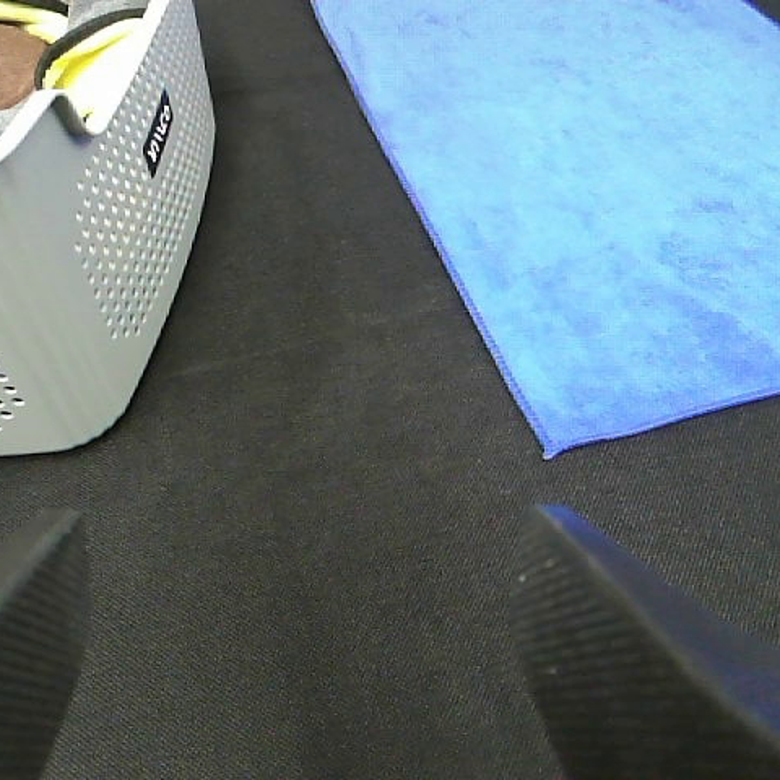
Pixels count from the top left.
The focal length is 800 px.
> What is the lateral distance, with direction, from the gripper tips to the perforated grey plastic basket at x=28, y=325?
Best guess: 0.120 metres to the left.
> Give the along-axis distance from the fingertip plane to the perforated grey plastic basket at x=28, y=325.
Estimated 0.248 metres.
